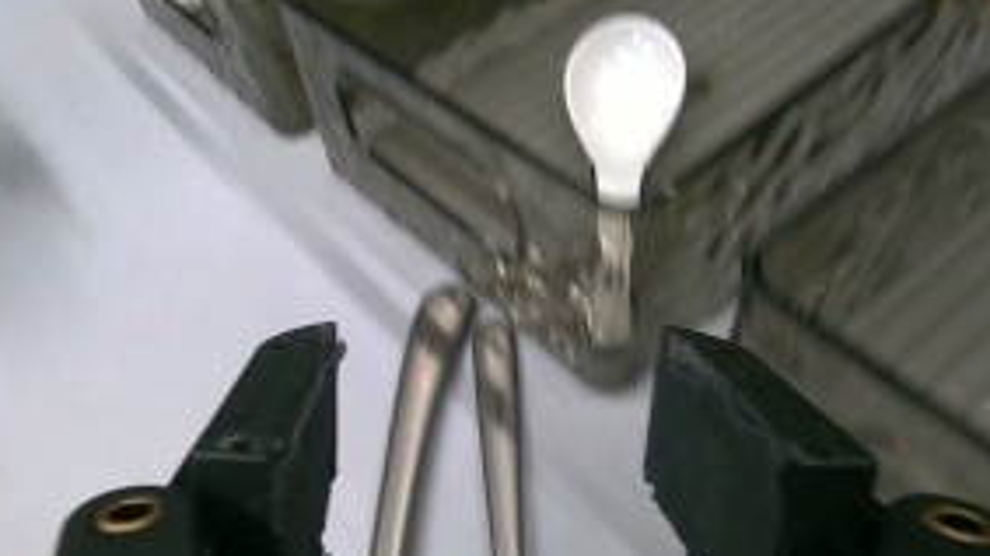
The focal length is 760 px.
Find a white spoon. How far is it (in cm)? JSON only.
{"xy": [627, 68], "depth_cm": 27.6}
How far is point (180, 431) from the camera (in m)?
0.234
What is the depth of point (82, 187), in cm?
31.5
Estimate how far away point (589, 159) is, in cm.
26.3
